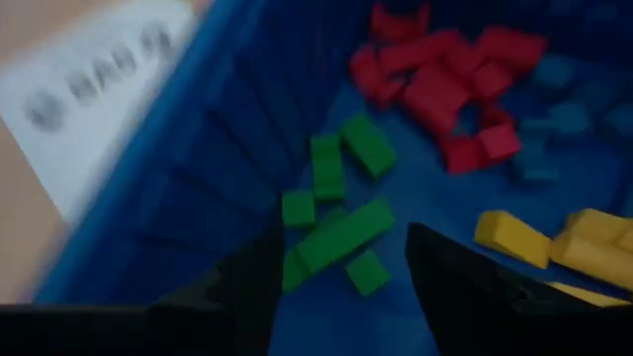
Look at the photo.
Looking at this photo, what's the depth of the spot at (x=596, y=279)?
26.7 centimeters
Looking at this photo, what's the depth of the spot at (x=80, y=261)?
12.9 centimeters
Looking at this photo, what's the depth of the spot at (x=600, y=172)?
30.4 centimeters
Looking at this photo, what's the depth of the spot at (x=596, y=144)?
31.1 centimeters
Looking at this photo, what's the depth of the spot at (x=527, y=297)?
5.9 centimeters
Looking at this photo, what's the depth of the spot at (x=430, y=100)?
31.7 centimeters
